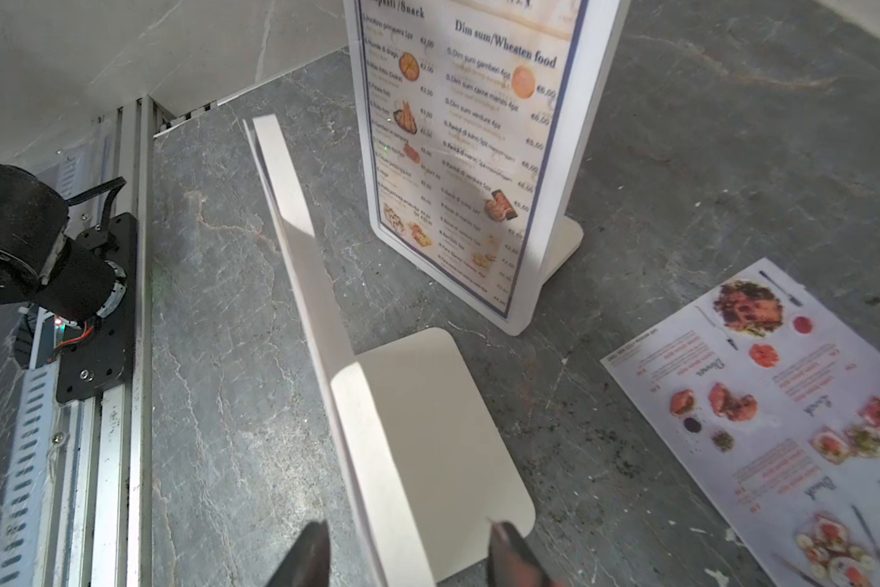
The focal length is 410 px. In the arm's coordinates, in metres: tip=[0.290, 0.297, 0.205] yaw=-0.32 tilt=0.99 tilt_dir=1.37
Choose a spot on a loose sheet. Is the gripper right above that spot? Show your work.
Loose sheet: at (821, 431)
Spot straight below the gripper: (416, 539)
Gap right in the image ≈ 0.213 m
Gap up in the image ≈ 0.059 m
Image right, in the arm's axes = (cos(yaw), sin(yaw)) = (cos(-0.32), sin(-0.32)) = (0.949, -0.315)
Image up, in the arm's axes = (-sin(yaw), cos(yaw)) = (0.315, 0.949)
Move = gap right × image right + gap up × image up = 0.213 × (0.949, -0.315) + 0.059 × (0.315, 0.949) = (0.221, -0.011) m
New position = tip + move = (0.290, 0.297) + (0.221, -0.011) = (0.511, 0.286) m
Distance to move = √(0.221² + (-0.011)²) = 0.221 m
Lined up (within 0.02 m)? 0.221 ≥ 0.02, so no
